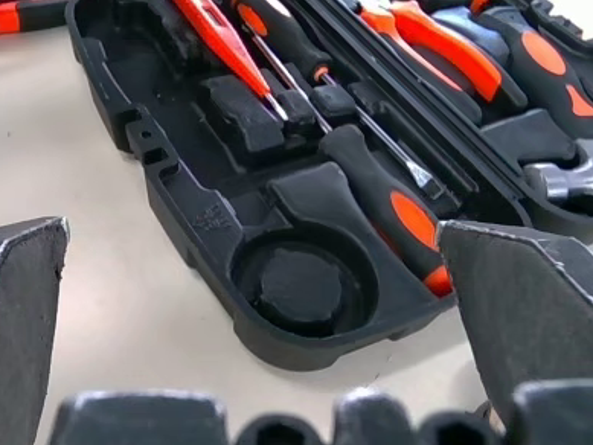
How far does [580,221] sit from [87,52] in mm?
235

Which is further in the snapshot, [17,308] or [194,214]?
[194,214]

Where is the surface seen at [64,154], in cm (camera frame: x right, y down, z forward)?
(-10.8, -3.2, 26.9)

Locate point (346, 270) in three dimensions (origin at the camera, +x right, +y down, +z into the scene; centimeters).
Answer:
(1.9, 1.9, 24.3)

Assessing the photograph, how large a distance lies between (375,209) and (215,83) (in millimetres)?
102

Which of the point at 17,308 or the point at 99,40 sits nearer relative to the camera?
the point at 17,308

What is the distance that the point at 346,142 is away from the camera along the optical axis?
0.280 m

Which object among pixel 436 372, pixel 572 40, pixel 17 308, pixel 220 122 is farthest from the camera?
pixel 572 40

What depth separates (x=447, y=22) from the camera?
0.372 m

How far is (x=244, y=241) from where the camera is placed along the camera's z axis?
0.776 ft

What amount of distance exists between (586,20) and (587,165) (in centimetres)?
18.4

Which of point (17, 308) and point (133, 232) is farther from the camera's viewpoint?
point (133, 232)

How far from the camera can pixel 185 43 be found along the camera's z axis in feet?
1.023

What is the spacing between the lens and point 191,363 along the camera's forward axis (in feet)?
0.709

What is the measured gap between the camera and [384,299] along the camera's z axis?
22.9cm

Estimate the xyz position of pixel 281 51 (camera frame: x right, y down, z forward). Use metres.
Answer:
(-0.009, -0.093, 0.329)

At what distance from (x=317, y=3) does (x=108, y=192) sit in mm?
175

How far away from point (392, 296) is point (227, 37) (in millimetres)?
167

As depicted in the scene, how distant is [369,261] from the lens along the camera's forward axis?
0.238 m

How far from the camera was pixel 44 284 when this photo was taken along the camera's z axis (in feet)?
0.285

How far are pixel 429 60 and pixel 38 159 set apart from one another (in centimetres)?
21.9

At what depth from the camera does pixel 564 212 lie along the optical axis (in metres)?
0.277

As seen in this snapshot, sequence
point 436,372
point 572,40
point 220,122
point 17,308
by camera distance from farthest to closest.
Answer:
point 572,40
point 220,122
point 436,372
point 17,308
